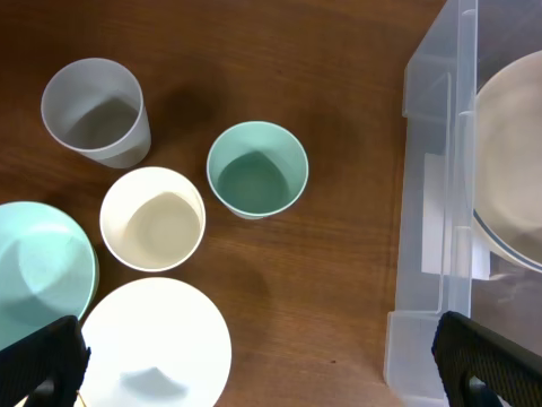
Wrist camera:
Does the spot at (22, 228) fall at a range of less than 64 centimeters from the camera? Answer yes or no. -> yes
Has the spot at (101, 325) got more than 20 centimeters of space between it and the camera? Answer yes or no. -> yes
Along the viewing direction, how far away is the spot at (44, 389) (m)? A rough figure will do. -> ~0.08 meters
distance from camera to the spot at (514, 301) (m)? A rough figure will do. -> ~0.37 meters
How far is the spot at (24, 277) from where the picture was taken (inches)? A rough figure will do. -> ~13 inches
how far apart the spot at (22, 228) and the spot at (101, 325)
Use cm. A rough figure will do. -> ~12 centimeters
